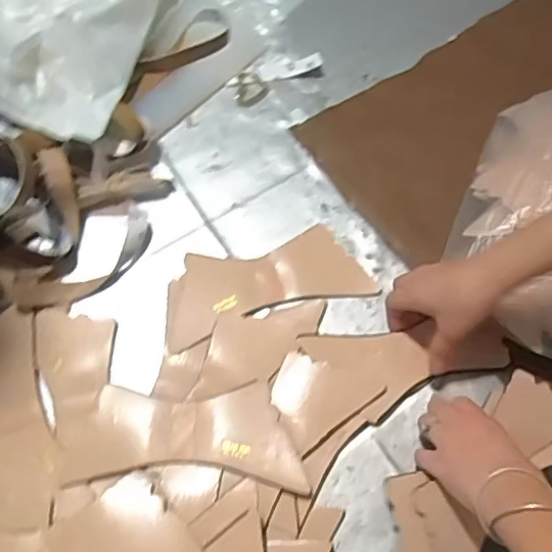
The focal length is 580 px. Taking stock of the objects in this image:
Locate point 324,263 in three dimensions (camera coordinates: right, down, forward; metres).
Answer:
(0.054, -0.014, 0.645)

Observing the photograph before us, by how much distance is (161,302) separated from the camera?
0.65 metres

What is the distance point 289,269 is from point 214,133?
0.667 ft

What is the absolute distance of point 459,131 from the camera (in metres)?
0.75

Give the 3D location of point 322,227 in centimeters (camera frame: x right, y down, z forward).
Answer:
(5.3, -5.5, 66.3)

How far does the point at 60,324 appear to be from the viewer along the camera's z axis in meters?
0.60

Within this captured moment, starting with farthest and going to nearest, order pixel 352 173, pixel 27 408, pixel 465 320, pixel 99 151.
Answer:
pixel 352 173 → pixel 99 151 → pixel 27 408 → pixel 465 320

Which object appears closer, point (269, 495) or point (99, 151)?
point (269, 495)

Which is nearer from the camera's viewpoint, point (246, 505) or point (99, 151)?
point (246, 505)

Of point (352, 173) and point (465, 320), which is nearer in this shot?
point (465, 320)

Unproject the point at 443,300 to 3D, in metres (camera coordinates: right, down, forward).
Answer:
(0.147, 0.021, 0.510)

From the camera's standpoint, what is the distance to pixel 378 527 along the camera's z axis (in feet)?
1.82

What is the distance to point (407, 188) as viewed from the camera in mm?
722

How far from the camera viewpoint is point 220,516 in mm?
521

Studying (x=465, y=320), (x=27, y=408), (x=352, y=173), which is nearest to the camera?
(x=465, y=320)

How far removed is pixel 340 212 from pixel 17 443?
1.361 ft

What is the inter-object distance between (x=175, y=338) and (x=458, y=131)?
448 millimetres

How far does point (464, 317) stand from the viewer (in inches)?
19.57

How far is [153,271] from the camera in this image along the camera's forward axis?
2.157 feet

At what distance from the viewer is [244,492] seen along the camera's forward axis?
20.95 inches

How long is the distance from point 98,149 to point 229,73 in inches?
8.13

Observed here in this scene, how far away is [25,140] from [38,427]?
0.940ft

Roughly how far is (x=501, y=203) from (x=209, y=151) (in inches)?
13.34
